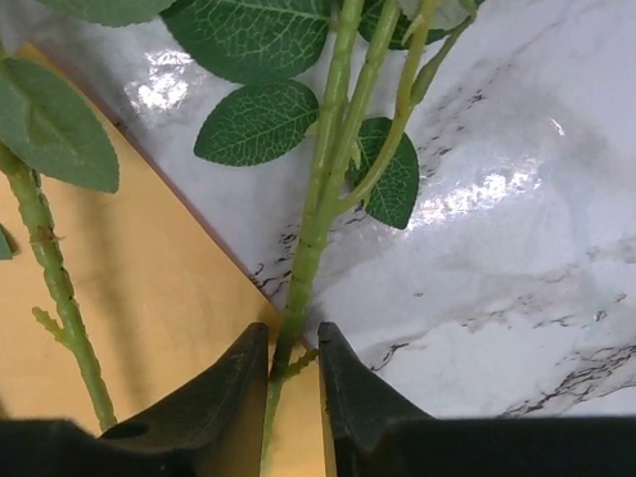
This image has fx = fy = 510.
What is the depth value of the spot at pixel x=269, y=139?
(A) 3.0 centimetres (B) 7.8 centimetres (C) 4.8 centimetres (D) 12.7 centimetres
(D)
Where along the depth axis is the spot at pixel x=447, y=98, counting from the camera?
(A) 8.2 centimetres (B) 13.0 centimetres
(B)
From the spot at pixel x=113, y=338, how far is the spot at pixel x=81, y=68?
(A) 7.4 centimetres (B) 15.0 centimetres (C) 1.8 centimetres (D) 3.7 centimetres
(A)
How far into the scene is the spot at pixel x=81, y=68, counting from the camera?
(A) 2.6 centimetres (B) 12.1 centimetres (C) 5.6 centimetres
(B)
Estimate how far from the lens the spot at pixel x=370, y=130 is.
(A) 18.2 centimetres (B) 12.4 centimetres
(B)
Is the spot at pixel x=84, y=179 in front of the spot at pixel x=113, y=338, as seen from the camera?
(A) No (B) Yes
(B)
Report the depth value at the spot at pixel x=179, y=79.
(A) 30.1 centimetres (B) 7.9 centimetres (C) 19.3 centimetres (D) 12.4 centimetres
(D)
